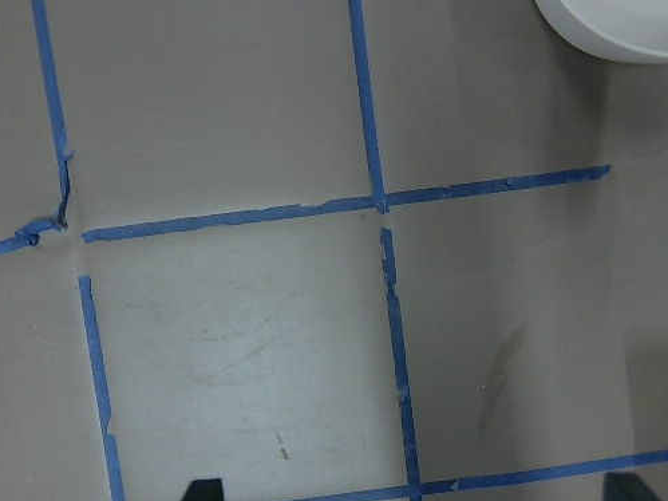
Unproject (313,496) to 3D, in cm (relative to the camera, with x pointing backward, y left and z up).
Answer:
(-50.4, 1.6, -20.2)

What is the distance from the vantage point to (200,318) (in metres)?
0.50

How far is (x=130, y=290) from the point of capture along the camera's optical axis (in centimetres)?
49.9

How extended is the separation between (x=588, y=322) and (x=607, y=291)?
29 millimetres

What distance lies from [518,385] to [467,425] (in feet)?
0.17

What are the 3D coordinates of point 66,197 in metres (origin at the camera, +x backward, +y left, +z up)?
(-0.495, 0.208, 0.041)

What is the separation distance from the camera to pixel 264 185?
1.617 feet

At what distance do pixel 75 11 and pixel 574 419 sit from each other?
509 mm

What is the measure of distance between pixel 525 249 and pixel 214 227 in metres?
0.25

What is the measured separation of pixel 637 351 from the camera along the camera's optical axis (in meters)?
0.49

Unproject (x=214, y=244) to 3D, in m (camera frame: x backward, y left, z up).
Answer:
(-0.496, 0.094, 0.005)

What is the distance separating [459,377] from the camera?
49.8cm

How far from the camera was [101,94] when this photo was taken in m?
0.49

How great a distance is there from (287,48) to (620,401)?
1.275ft

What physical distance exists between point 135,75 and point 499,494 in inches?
17.48

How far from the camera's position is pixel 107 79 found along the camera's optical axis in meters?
0.49

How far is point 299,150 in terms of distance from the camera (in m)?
0.49

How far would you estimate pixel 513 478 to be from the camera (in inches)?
19.72
